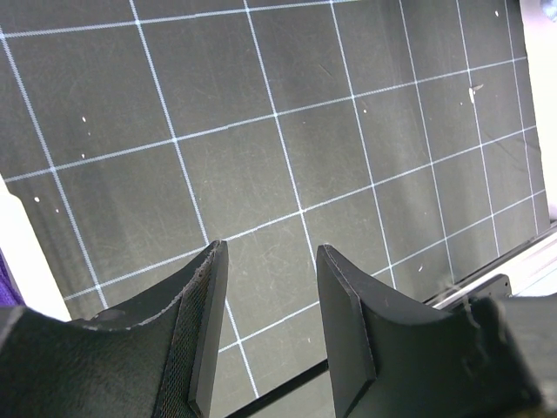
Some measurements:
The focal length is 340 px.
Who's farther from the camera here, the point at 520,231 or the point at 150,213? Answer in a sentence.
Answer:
Comparing how far the point at 520,231 and the point at 150,213 are from the camera, the farther is the point at 520,231.
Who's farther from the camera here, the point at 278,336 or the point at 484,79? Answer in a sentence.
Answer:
Comparing how far the point at 278,336 and the point at 484,79 are from the camera, the farther is the point at 484,79.
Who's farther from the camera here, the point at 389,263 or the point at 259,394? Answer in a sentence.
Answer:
Comparing how far the point at 389,263 and the point at 259,394 are from the camera, the farther is the point at 389,263.
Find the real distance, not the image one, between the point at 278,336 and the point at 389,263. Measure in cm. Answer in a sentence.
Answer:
The straight-line distance between the point at 278,336 and the point at 389,263 is 17.1cm.
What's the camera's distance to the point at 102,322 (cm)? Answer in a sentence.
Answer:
The depth of the point at 102,322 is 6.5cm.
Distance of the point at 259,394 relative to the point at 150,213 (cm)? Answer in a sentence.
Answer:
As the crow flies, the point at 150,213 to the point at 259,394 is 23.0cm.
